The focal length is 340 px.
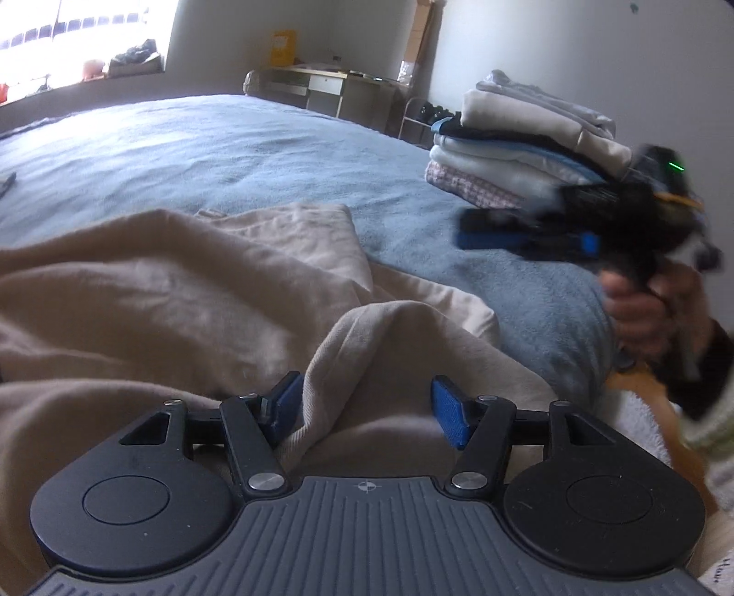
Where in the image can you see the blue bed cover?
[229, 147]

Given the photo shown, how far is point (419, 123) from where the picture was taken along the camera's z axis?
1615 millimetres

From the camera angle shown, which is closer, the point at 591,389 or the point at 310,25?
the point at 591,389

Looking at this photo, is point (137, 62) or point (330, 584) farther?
point (137, 62)

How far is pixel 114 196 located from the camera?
310 mm

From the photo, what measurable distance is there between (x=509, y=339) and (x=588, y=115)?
1.221ft

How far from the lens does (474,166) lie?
0.473 metres

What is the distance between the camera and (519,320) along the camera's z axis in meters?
0.275

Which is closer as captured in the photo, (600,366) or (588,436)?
(588,436)

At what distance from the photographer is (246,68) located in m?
1.706

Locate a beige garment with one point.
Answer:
(184, 293)

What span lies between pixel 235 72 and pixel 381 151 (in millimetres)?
1728

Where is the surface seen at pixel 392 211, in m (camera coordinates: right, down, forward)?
(0.027, -0.109, 0.400)

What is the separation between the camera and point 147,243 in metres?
0.200

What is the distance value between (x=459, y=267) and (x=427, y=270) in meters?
0.038

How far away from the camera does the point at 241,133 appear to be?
1.999ft

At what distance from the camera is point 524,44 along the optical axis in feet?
4.075

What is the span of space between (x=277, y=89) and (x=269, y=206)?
6.323ft

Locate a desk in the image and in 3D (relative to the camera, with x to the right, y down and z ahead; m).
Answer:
[320,87], at (-0.266, -1.178, 1.612)

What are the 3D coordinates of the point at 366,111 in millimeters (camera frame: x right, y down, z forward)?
(-15, -1057, 1695)
